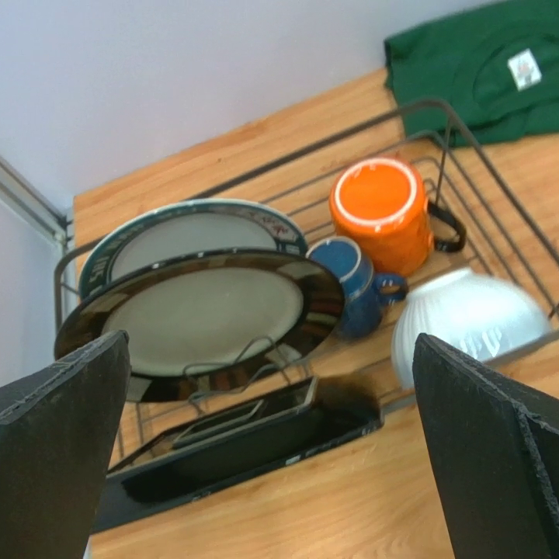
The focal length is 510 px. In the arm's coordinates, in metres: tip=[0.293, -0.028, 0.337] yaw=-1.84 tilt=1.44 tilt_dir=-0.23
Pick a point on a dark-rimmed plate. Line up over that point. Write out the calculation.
Dark-rimmed plate: at (208, 314)
Where the gripper would land: (344, 448)
Gap right in the picture ≈ -0.111 m
Gap up in the picture ≈ 0.126 m
Picture right, in the arm's axes = (cos(yaw), sin(yaw)) = (cos(-1.84), sin(-1.84)) = (-0.266, -0.964)
Picture up, in the arm's axes = (-sin(yaw), cos(yaw)) = (0.964, -0.266)
Move = gap right · picture right + gap up · picture up = -0.111 · (-0.266, -0.964) + 0.126 · (0.964, -0.266) = (0.151, 0.073) m
New position = tip + move = (0.293, -0.028) + (0.151, 0.073) = (0.444, 0.045) m
Distance to move = √(0.151² + 0.073²) = 0.168 m
Lined up before moving (within 0.02 m)? 0.168 ≥ 0.02, so no
